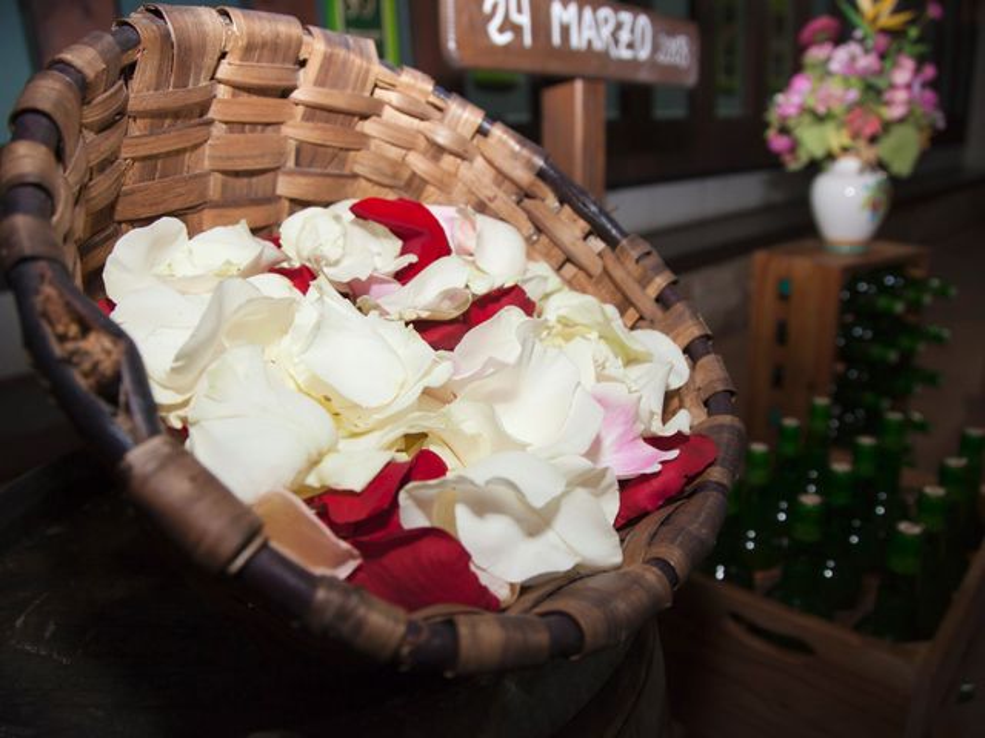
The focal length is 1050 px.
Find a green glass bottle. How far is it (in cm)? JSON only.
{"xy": [936, 560], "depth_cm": 159.0}
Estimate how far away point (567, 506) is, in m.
0.899
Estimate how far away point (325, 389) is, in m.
0.918
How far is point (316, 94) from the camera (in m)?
1.125
